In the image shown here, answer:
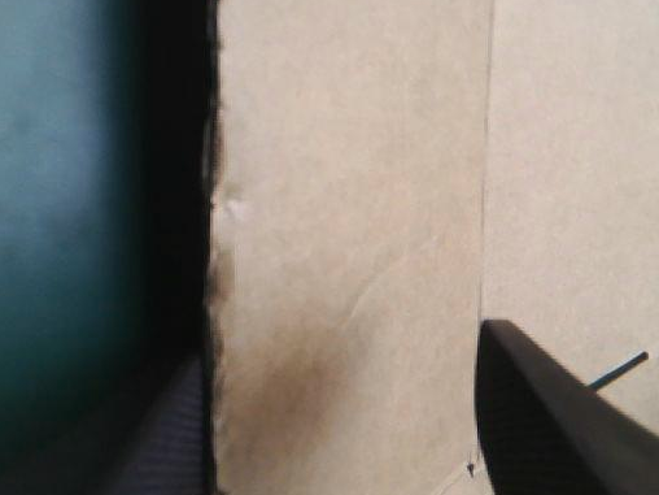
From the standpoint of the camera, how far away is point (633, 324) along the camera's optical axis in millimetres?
245

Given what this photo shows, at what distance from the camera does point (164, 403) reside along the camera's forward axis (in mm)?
91

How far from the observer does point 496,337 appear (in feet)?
0.355

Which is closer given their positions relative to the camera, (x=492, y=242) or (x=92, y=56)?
(x=92, y=56)

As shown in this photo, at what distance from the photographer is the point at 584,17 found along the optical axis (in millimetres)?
182

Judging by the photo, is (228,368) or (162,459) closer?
(162,459)

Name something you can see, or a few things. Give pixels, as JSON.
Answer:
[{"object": "brown board", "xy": [348, 182]}]

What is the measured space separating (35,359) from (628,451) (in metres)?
0.081

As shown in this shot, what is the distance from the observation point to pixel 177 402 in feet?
0.311

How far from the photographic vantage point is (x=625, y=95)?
20.8cm

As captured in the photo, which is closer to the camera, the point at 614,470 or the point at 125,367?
the point at 614,470

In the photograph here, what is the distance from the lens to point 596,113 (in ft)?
0.647

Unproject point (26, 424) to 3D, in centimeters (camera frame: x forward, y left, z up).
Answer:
(9.9, 4.5, -2.6)

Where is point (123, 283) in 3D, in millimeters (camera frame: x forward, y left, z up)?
(104, 33, -6)

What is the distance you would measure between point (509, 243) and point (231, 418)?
0.316ft

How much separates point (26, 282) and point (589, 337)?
18.5 cm

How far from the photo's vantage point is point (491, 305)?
177 millimetres

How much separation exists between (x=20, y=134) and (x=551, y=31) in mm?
139
